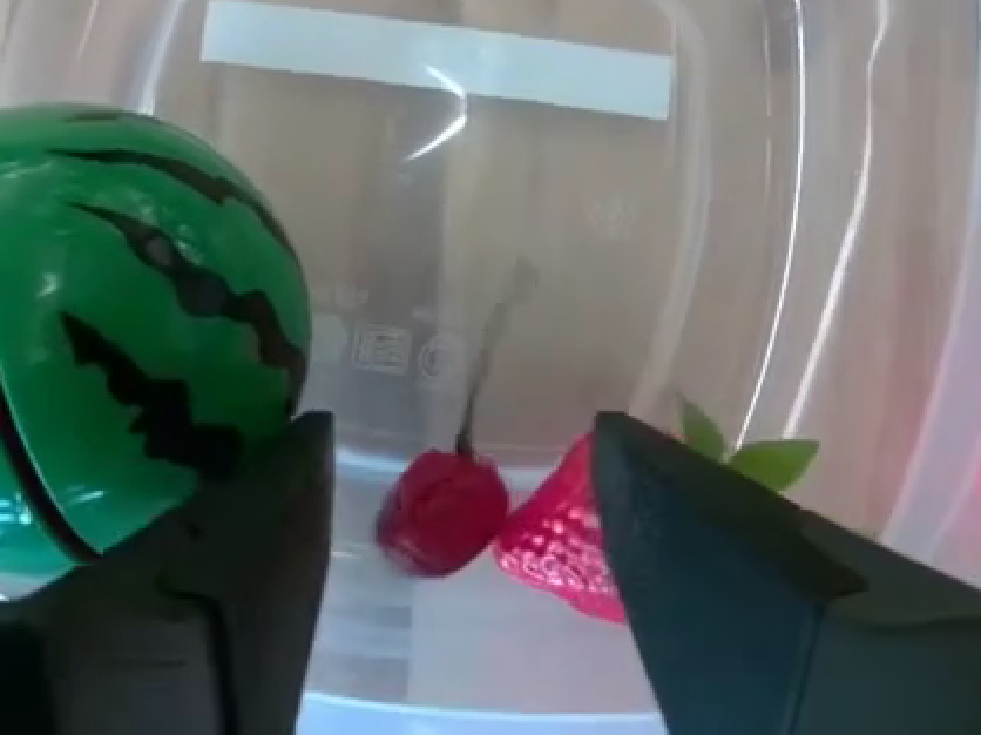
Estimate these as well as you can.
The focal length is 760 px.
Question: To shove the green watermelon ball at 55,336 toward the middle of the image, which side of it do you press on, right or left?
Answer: left

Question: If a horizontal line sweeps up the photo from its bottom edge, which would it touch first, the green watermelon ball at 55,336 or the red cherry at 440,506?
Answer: the red cherry

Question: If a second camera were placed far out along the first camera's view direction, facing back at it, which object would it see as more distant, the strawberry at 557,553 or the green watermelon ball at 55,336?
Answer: the green watermelon ball

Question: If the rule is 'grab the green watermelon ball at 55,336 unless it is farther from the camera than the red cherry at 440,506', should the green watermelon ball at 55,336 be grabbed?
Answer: yes

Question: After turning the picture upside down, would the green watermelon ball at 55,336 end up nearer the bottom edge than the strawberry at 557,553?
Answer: yes

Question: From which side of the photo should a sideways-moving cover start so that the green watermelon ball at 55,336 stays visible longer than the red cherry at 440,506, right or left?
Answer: right

